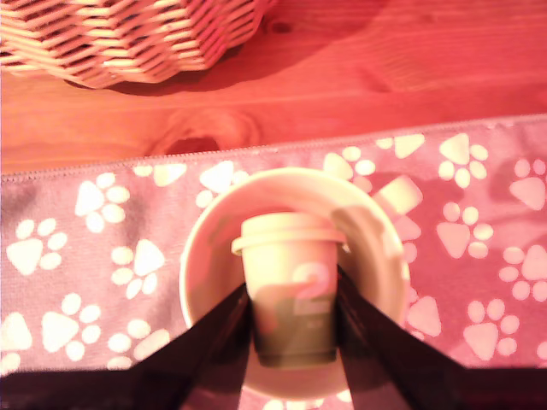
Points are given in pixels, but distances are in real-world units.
the spot at (x=264, y=21) → the spot at (x=67, y=73) length ... 125 mm
the spot at (x=56, y=67) → the spot at (x=113, y=267) length ... 105 mm
the spot at (x=320, y=189) → the spot at (x=96, y=88) length ... 168 mm
range to the spot at (x=264, y=21) ... 252 mm
camera depth of the spot at (x=320, y=189) ... 153 mm
depth reading for the spot at (x=96, y=88) ... 239 mm
sensor-to-spot at (x=62, y=15) distance ... 157 mm
depth at the spot at (x=67, y=73) ... 190 mm
